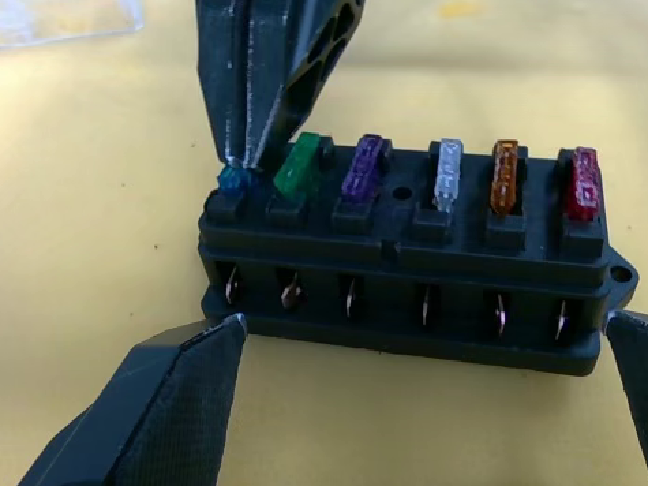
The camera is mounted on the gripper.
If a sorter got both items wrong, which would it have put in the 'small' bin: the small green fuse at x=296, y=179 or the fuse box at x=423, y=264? The fuse box.
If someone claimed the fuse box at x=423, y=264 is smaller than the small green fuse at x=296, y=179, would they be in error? Yes.
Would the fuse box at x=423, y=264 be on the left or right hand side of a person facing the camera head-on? Left.
